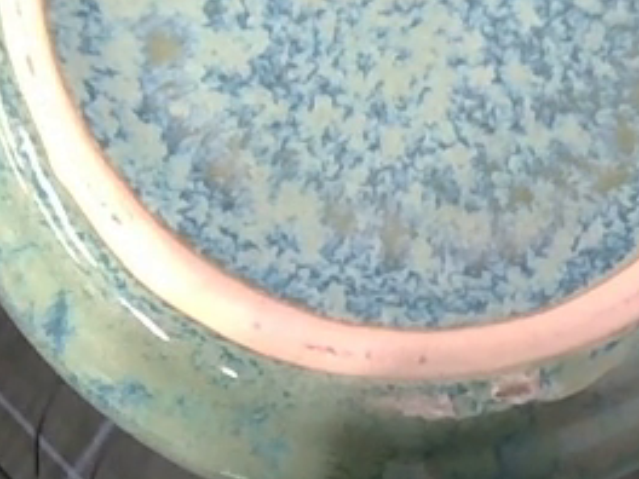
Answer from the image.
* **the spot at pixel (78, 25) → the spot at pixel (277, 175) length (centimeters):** 2
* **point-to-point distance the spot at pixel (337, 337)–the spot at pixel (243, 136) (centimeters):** 2
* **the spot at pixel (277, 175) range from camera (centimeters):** 8
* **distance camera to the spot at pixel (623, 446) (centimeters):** 8
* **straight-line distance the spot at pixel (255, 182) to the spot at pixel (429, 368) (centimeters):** 2
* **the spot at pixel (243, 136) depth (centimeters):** 8
